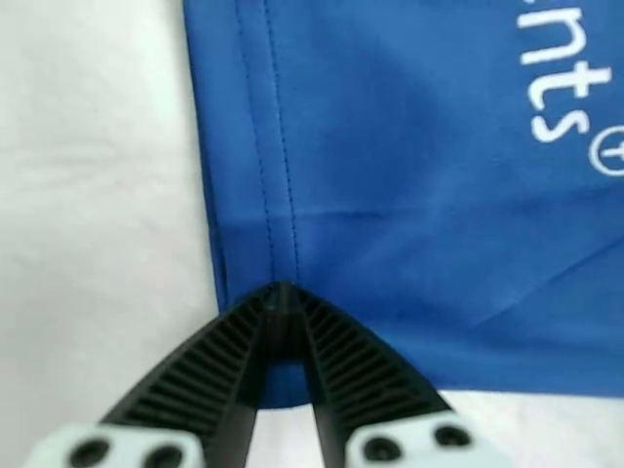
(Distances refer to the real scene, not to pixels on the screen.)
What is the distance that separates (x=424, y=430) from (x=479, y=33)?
9.5cm

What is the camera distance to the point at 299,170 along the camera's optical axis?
0.387 ft

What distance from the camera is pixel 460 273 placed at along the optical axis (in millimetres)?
120

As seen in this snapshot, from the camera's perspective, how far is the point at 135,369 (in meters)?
0.135

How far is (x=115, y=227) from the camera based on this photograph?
0.127m

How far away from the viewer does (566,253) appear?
119 mm

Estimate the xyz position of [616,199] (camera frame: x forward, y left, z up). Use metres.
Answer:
(0.115, -0.080, 0.010)

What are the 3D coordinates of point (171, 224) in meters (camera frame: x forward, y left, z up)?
(0.126, 0.040, 0.003)

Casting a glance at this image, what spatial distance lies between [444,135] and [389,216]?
2.6 cm

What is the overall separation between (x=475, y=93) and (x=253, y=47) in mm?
58

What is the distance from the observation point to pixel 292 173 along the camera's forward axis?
4.65 inches

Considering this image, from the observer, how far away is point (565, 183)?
0.116 m

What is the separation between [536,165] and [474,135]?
1.8cm

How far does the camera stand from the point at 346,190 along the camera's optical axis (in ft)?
0.390

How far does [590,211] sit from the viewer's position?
0.383ft

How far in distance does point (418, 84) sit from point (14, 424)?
0.533ft

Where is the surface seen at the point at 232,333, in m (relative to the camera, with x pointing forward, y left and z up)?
(0.106, 0.019, -0.024)

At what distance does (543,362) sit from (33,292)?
14.9 cm
